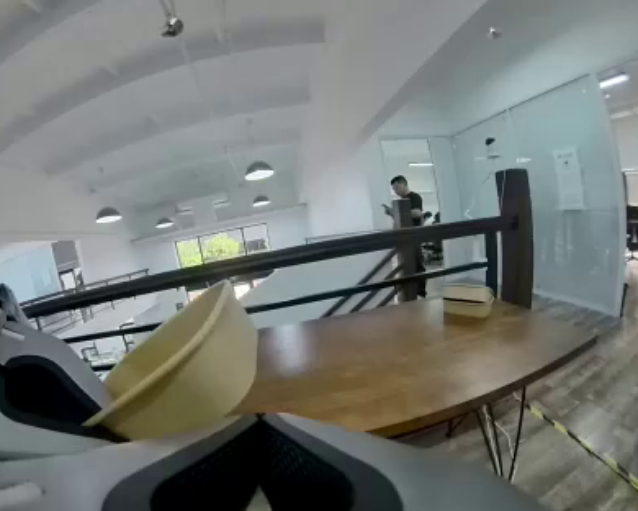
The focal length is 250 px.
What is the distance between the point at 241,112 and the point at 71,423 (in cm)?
489.5

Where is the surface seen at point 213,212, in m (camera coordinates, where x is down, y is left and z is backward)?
(-1.222, 2.751, -6.211)

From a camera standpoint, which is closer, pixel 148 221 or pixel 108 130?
pixel 108 130

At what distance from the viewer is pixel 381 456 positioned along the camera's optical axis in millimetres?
63

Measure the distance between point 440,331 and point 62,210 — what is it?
6.561 meters

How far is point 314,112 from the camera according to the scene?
421.7 centimetres

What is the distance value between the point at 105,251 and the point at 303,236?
17.592ft

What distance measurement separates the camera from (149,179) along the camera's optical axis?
4963 millimetres

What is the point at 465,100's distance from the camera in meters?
3.164

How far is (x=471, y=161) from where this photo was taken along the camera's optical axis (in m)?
3.508

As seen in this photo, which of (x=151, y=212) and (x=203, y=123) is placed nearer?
(x=203, y=123)

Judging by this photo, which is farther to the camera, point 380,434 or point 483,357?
point 483,357

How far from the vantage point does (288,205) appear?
6.735 m

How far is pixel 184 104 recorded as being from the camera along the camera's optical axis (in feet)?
10.916

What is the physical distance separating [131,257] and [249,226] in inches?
138.54

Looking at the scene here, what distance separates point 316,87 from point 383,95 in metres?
2.001

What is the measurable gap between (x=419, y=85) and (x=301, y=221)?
5.094 m

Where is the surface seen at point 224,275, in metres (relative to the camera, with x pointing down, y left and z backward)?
(0.075, 0.369, -0.926)

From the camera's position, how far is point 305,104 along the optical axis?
4.278m

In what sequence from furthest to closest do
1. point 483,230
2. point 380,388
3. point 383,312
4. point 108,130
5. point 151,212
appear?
point 151,212
point 108,130
point 483,230
point 383,312
point 380,388

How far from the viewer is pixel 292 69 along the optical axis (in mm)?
3350

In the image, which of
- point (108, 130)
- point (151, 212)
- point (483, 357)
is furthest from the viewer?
point (151, 212)

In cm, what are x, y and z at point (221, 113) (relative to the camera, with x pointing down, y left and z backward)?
(-252.6, 157.5, -389.6)
